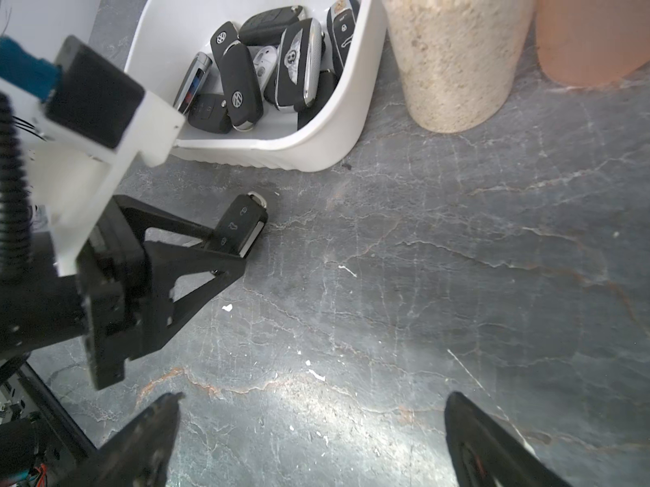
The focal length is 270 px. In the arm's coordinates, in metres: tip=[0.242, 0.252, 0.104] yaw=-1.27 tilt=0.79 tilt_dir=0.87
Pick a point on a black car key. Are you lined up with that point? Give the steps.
Black car key: pixel (262, 29)
Where the gripper would land if it went straight down: (384, 350)
Gap right in the image ≈ -0.095 m
Gap up in the image ≈ 0.257 m
Image right, in the arm's axes = (cos(yaw), sin(yaw)) = (cos(-1.27), sin(-1.27)) = (0.296, -0.955)
Image up, in the arm's axes = (-sin(yaw), cos(yaw)) = (0.955, 0.296)
Move = gap right × image right + gap up × image up = -0.095 × (0.296, -0.955) + 0.257 × (0.955, 0.296) = (0.217, 0.167) m
Goal = tip + move = (0.242, 0.252) + (0.217, 0.167) = (0.459, 0.419) m
Distance to move = √(0.217² + 0.167²) = 0.274 m
Lined up (within 0.02 m)? 0.274 ≥ 0.02, so no
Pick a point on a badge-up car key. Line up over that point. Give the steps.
Badge-up car key: pixel (300, 43)
Where the gripper would land if it went straight down: (384, 350)
Gap right in the image ≈ -0.049 m
Gap up in the image ≈ 0.214 m
Image right, in the arm's axes = (cos(yaw), sin(yaw)) = (cos(-1.27), sin(-1.27)) = (0.296, -0.955)
Image up, in the arm's axes = (-sin(yaw), cos(yaw)) = (0.955, 0.296)
Move = gap right × image right + gap up × image up = -0.049 × (0.296, -0.955) + 0.214 × (0.955, 0.296) = (0.190, 0.110) m
Goal = tip + move = (0.242, 0.252) + (0.190, 0.110) = (0.432, 0.362) m
Distance to move = √(0.190² + 0.110²) = 0.220 m
Lined up before the move (within 0.02 m)? 0.220 ≥ 0.02, so no
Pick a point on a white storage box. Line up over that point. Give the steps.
White storage box: pixel (178, 24)
Where the gripper would land if it went straight down: (384, 350)
Gap right in the image ≈ -0.195 m
Gap up in the image ≈ 0.296 m
Image right, in the arm's axes = (cos(yaw), sin(yaw)) = (cos(-1.27), sin(-1.27)) = (0.296, -0.955)
Image up, in the arm's axes = (-sin(yaw), cos(yaw)) = (0.955, 0.296)
Move = gap right × image right + gap up × image up = -0.195 × (0.296, -0.955) + 0.296 × (0.955, 0.296) = (0.225, 0.274) m
Goal = tip + move = (0.242, 0.252) + (0.225, 0.274) = (0.467, 0.526) m
Distance to move = √(0.225² + 0.274²) = 0.355 m
Lined up before the move (within 0.02 m)? 0.355 ≥ 0.02, so no
